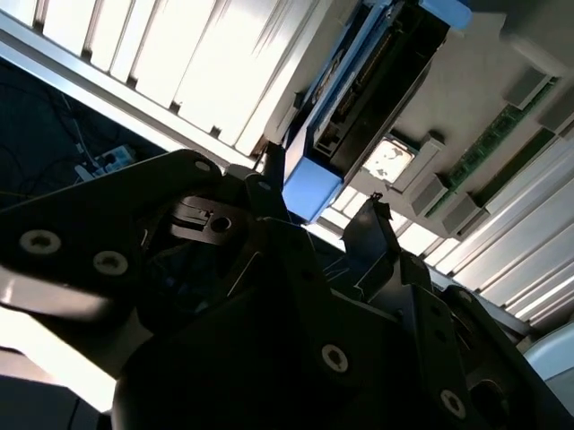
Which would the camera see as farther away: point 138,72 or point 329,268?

point 329,268

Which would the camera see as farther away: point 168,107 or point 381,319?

point 168,107

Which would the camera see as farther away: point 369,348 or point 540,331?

point 540,331

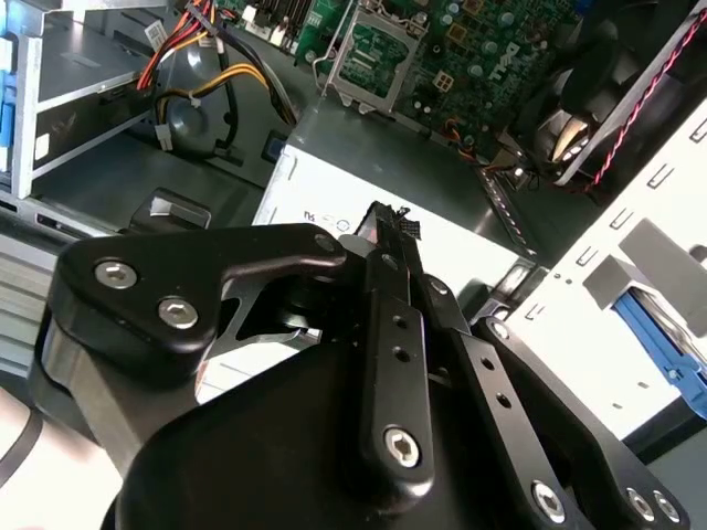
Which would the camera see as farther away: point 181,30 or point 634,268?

point 634,268

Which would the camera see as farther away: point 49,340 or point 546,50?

point 546,50

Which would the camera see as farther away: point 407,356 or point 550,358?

point 550,358

